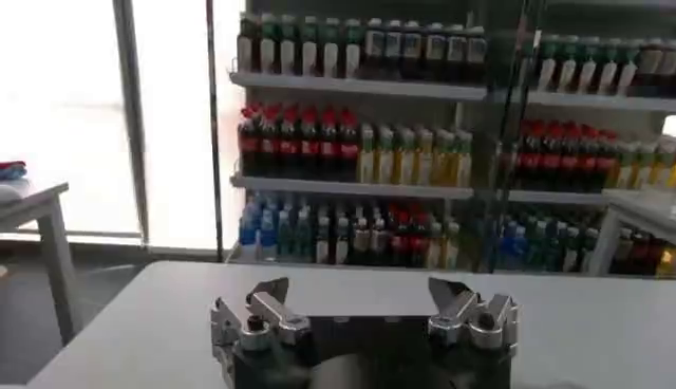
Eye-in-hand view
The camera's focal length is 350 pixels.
Input: Roughly how far is point (545,140) from point (545,257) in the actual scene?
A. 0.46 meters
B. 0.28 meters
Output: A
Input: Say the depth of point (430,169).
A. 2.26 meters
B. 1.28 meters
Output: B
Input: Work out how far point (143,258) is from the camera's viewpoint.
A. 2.04 meters
B. 4.31 meters
C. 9.07 meters
Output: A
